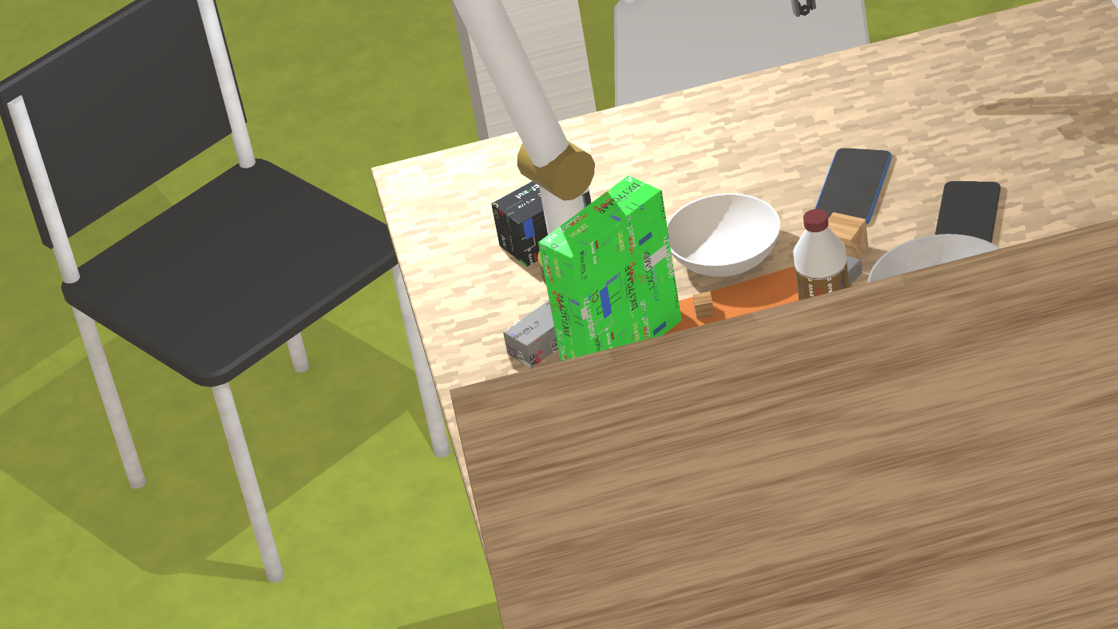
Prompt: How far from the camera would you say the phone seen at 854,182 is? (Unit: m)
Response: 3.81 m

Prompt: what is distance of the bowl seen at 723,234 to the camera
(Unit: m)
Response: 3.77 m

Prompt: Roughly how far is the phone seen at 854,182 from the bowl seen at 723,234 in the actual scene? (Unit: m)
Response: 0.20 m

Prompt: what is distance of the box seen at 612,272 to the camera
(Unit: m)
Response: 3.51 m

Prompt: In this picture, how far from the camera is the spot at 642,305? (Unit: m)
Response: 3.58 m

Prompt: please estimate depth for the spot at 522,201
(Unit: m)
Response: 3.78 m

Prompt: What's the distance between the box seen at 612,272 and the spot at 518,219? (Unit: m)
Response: 0.28 m

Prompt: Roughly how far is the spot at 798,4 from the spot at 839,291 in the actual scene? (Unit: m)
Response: 0.95 m

